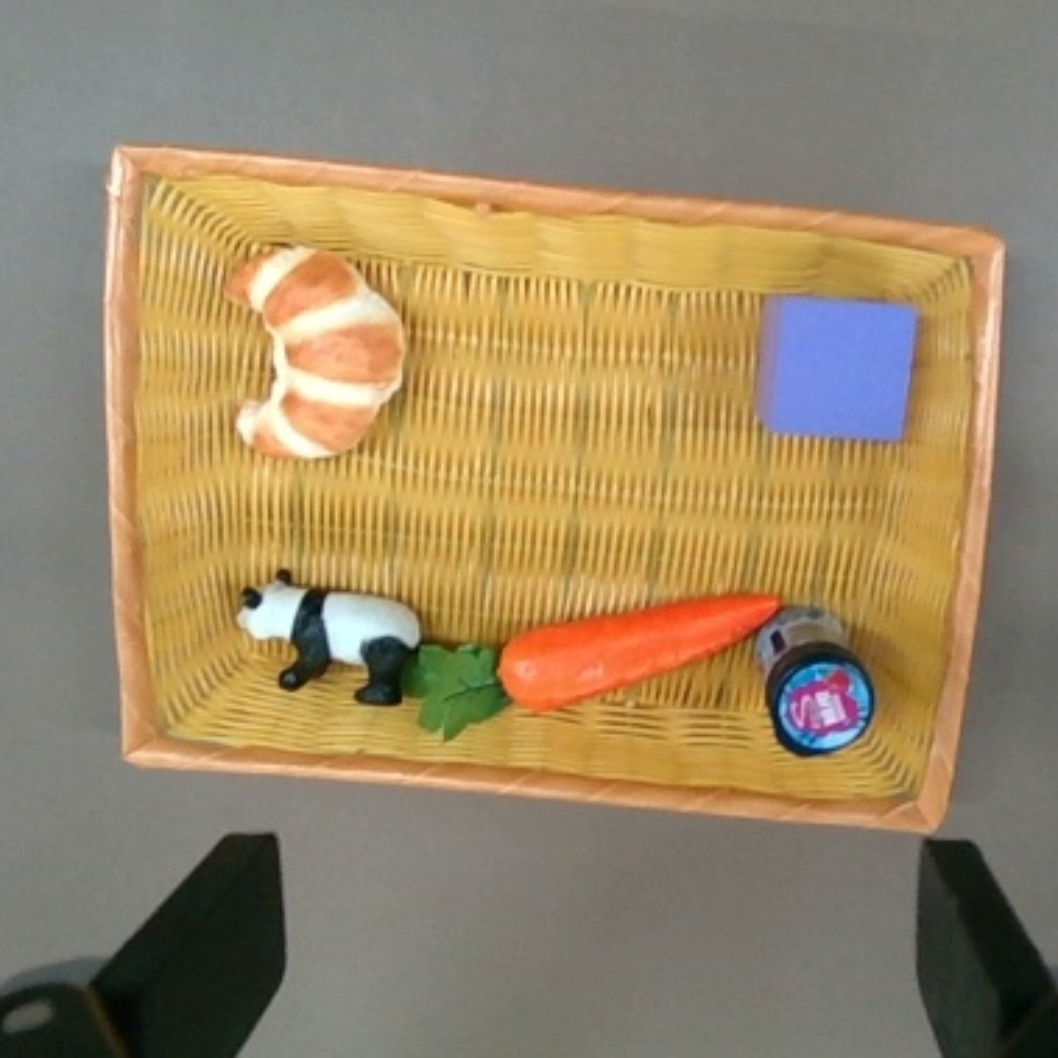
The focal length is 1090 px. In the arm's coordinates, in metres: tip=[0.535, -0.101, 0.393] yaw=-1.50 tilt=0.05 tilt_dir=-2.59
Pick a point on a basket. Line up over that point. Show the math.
Basket: pixel (568, 462)
Spot straight below the gripper: (632, 518)
Gap right in the picture ≈ -0.032 m
Gap up in the picture ≈ 0.030 m
Picture right, in the arm's axes = (cos(yaw), sin(yaw)) = (cos(-1.50), sin(-1.50)) = (0.071, -0.997)
Picture up, in the arm's axes = (-sin(yaw), cos(yaw)) = (0.997, 0.071)
Move = gap right × picture right + gap up × picture up = -0.032 × (0.071, -0.997) + 0.030 × (0.997, 0.071) = (0.028, 0.034) m
Target = tip + move = (0.535, -0.101) + (0.028, 0.034) = (0.563, -0.067) m
Distance to move = √(0.028² + 0.034²) = 0.044 m
Lined up to begin with (within 0.02 m)? 0.044 ≥ 0.02, so no
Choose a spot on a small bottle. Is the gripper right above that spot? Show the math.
Small bottle: pixel (816, 685)
Spot straight below the gripper: (632, 518)
Gap right in the picture ≈ 0.082 m
Gap up in the picture ≈ -0.063 m
Picture right, in the arm's axes = (cos(yaw), sin(yaw)) = (cos(-1.50), sin(-1.50)) = (0.071, -0.997)
Picture up, in the arm's axes = (-sin(yaw), cos(yaw)) = (0.997, 0.071)
Move = gap right × picture right + gap up × picture up = 0.082 × (0.071, -0.997) + (-0.063) × (0.997, 0.071) = (-0.057, -0.086) m
Target = tip + move = (0.535, -0.101) + (-0.057, -0.086) = (0.478, -0.187) m
Distance to move = √((-0.057)² + (-0.086)²) = 0.103 m
Lined up (within 0.02 m)? 0.103 ≥ 0.02, so no
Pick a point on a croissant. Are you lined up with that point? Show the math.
Croissant: pixel (339, 330)
Spot straight below the gripper: (632, 518)
Gap right in the picture ≈ -0.130 m
Gap up in the picture ≈ 0.096 m
Picture right, in the arm's axes = (cos(yaw), sin(yaw)) = (cos(-1.50), sin(-1.50)) = (0.071, -0.997)
Picture up, in the arm's axes = (-sin(yaw), cos(yaw)) = (0.997, 0.071)
Move = gap right × picture right + gap up × picture up = -0.130 × (0.071, -0.997) + 0.096 × (0.997, 0.071) = (0.086, 0.136) m
Target = tip + move = (0.535, -0.101) + (0.086, 0.136) = (0.621, 0.035) m
Distance to move = √(0.086² + 0.136²) = 0.161 m
Lined up (within 0.02 m)? 0.161 ≥ 0.02, so no
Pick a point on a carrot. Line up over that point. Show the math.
Carrot: pixel (556, 665)
Spot straight below the gripper: (632, 518)
Gap right in the picture ≈ -0.038 m
Gap up in the picture ≈ -0.066 m
Picture right, in the arm's axes = (cos(yaw), sin(yaw)) = (cos(-1.50), sin(-1.50)) = (0.071, -0.997)
Picture up, in the arm's axes = (-sin(yaw), cos(yaw)) = (0.997, 0.071)
Move = gap right × picture right + gap up × picture up = -0.038 × (0.071, -0.997) + (-0.066) × (0.997, 0.071) = (-0.069, 0.033) m
Target = tip + move = (0.535, -0.101) + (-0.069, 0.033) = (0.466, -0.068) m
Distance to move = √((-0.069)² + 0.033²) = 0.076 m
Lined up to begin with (within 0.02 m)? 0.076 ≥ 0.02, so no
